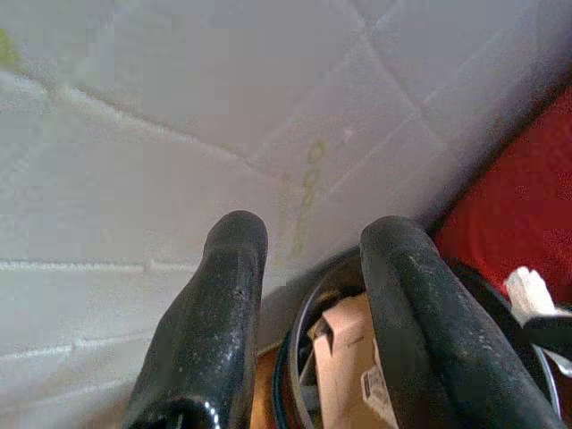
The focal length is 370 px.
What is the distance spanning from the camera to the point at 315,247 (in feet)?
1.199

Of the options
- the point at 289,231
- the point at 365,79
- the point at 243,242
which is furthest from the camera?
the point at 289,231

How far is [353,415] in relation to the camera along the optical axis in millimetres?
454

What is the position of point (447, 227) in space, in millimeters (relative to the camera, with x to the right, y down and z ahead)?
(208, 18, 477)

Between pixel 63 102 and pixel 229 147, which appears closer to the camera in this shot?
pixel 63 102

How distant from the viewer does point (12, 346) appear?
0.785 ft

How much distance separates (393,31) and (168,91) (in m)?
0.121

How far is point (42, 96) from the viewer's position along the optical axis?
13.0cm

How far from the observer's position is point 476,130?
0.343 m

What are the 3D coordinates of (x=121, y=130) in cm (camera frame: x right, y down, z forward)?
(-7.2, -3.6, 15.6)

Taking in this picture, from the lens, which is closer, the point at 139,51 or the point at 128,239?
the point at 139,51

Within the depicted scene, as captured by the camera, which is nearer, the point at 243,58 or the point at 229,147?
the point at 243,58

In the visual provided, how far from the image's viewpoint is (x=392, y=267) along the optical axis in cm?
7.4

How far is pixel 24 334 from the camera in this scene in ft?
0.774

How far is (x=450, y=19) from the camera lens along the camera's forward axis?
206 mm

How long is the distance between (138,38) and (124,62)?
1.0 centimetres

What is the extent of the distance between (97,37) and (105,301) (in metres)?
0.187

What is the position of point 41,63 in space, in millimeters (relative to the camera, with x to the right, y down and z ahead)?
(-83, -51, 121)

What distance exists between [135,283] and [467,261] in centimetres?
37.6

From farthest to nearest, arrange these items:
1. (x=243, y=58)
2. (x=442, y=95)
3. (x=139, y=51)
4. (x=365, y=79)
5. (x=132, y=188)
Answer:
1. (x=442, y=95)
2. (x=365, y=79)
3. (x=132, y=188)
4. (x=243, y=58)
5. (x=139, y=51)

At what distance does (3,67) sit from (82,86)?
0.076 feet

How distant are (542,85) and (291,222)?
0.272 metres

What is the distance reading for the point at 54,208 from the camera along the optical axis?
170 millimetres
